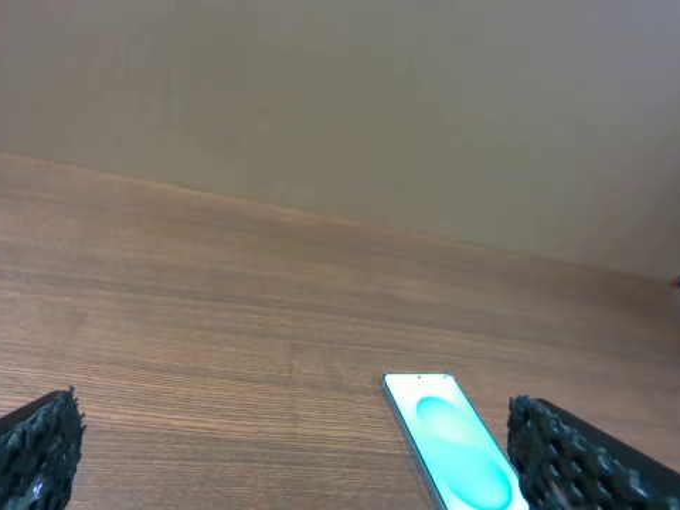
| the phone forward offset from the fingertips along the approach axis (centimeters) | 15 |
| sideways offset of the phone from fingertips (centimeters; count left as positive) | -11 |
